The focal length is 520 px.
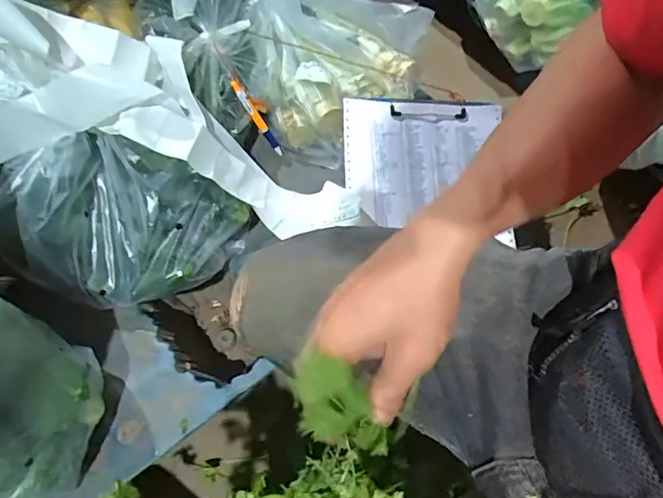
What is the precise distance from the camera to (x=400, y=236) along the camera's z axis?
0.344 metres

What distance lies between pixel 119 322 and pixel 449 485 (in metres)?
0.497

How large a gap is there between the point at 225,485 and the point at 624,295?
571mm

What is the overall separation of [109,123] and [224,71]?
0.206 m

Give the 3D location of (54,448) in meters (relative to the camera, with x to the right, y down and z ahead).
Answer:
(-0.293, 0.211, 0.548)

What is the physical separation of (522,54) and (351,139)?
1.133 ft

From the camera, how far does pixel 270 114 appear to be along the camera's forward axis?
0.800m

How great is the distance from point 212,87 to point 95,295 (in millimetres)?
335

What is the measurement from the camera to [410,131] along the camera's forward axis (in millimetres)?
758

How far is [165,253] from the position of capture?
2.149ft

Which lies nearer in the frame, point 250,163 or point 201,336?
point 250,163

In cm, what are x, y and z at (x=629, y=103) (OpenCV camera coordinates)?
(20.5, -10.0, 35.6)

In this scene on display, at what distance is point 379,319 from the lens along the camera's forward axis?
31.7 cm

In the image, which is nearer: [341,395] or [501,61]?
[341,395]

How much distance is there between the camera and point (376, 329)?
0.317 metres

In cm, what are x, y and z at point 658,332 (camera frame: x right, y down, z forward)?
(21.1, 5.4, 33.4)

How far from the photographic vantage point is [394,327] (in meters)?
0.318

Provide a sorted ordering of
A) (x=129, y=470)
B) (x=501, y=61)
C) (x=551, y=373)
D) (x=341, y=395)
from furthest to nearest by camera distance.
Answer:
(x=501, y=61), (x=129, y=470), (x=551, y=373), (x=341, y=395)

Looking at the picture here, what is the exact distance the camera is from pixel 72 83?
61.5 centimetres

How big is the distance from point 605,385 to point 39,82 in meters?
0.679

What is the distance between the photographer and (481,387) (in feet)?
1.363

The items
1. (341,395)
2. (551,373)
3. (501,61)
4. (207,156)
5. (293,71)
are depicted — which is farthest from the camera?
(501,61)
